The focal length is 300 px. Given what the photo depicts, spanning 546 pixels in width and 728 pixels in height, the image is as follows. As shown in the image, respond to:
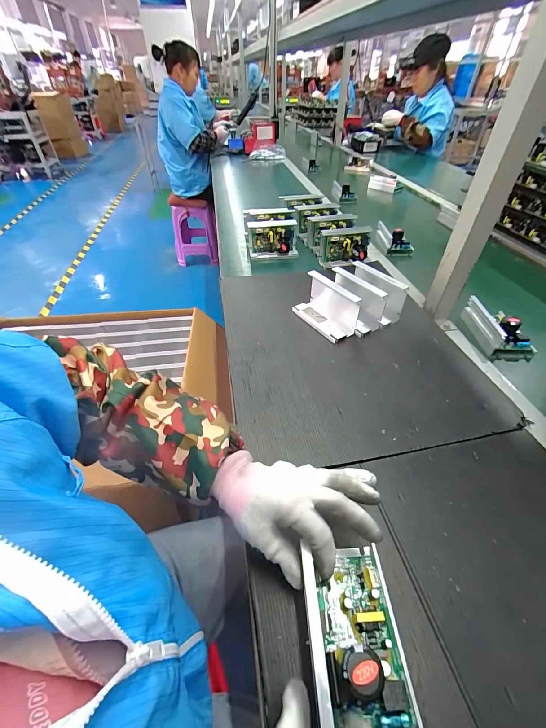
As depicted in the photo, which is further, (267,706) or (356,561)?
(356,561)

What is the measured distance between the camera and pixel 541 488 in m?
0.35

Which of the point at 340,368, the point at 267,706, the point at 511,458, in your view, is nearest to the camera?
the point at 267,706

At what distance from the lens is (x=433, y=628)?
269 mm

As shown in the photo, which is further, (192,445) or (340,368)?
(340,368)

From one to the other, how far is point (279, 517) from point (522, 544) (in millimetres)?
265

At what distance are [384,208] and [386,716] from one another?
1.58m

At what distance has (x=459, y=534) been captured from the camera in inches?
12.75

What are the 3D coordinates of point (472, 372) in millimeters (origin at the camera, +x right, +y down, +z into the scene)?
(321, 14, 484)

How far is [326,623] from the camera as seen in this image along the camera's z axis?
0.25m

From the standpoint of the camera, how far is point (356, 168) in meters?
1.56

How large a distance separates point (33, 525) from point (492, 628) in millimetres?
377

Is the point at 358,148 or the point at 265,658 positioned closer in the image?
the point at 265,658

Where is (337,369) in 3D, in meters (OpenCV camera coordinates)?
(0.107, 0.009, 0.500)

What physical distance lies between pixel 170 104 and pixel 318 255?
1.77m

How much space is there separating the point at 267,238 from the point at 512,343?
22.99 inches

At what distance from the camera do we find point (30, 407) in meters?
0.22

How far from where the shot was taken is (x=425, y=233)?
1.30m

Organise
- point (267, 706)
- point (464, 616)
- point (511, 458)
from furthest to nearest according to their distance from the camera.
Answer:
point (511, 458)
point (464, 616)
point (267, 706)

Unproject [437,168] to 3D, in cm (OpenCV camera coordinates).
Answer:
(106.5, -126.9, 194.9)

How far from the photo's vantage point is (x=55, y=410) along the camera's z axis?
23.4cm

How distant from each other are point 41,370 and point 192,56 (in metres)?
2.29

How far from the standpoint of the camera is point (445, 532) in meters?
0.33
